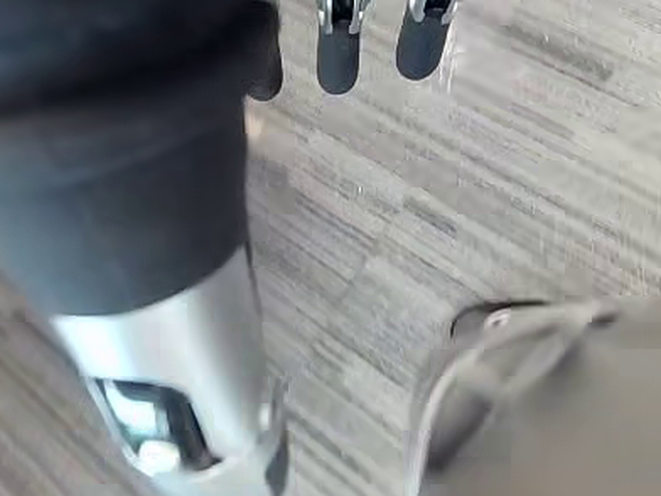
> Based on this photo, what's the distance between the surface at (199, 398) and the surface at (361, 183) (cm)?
51.3
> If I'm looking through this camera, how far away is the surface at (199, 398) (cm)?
7.1
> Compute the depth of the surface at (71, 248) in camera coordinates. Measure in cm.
5.5
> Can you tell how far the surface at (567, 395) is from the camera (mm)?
177
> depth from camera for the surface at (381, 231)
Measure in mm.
567
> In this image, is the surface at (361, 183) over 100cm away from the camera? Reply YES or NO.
NO
